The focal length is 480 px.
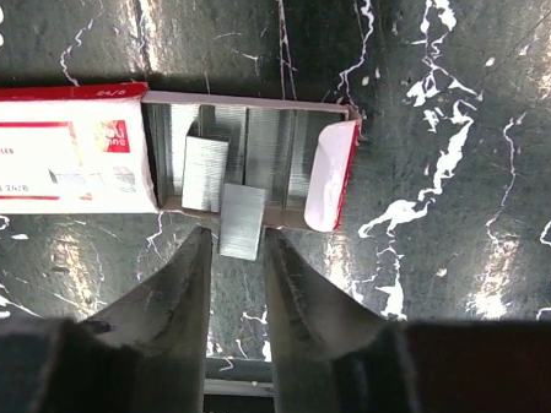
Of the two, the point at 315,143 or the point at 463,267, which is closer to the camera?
the point at 315,143

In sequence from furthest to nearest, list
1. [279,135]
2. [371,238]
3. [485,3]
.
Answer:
[371,238] → [279,135] → [485,3]

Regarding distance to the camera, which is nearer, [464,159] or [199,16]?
[199,16]

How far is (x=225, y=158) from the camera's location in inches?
5.43

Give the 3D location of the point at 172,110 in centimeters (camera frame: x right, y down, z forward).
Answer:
(-2.9, -2.7, 13.3)

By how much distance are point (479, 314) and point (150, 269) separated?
12.2 cm

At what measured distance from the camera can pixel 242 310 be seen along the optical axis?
0.617 ft

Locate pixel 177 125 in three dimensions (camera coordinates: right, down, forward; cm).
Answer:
(-2.8, -2.3, 13.5)

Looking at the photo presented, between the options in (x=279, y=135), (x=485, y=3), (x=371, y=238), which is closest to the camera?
(x=485, y=3)

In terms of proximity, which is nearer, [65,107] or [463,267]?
[65,107]

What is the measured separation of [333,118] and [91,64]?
0.070 m

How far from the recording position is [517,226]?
0.157m

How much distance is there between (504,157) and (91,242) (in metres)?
0.140

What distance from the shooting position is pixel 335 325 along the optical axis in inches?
3.08

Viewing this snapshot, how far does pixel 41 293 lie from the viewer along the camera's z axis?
19.1cm

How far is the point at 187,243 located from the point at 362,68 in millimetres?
67

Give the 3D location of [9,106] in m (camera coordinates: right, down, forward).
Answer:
(-0.074, -0.028, 0.128)

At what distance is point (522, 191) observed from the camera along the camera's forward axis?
0.488 feet

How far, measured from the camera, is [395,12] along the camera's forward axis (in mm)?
120

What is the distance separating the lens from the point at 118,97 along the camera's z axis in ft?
0.418

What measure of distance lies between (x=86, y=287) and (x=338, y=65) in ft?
0.422

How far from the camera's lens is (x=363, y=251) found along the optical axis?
0.547 feet

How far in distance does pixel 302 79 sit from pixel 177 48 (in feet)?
0.116
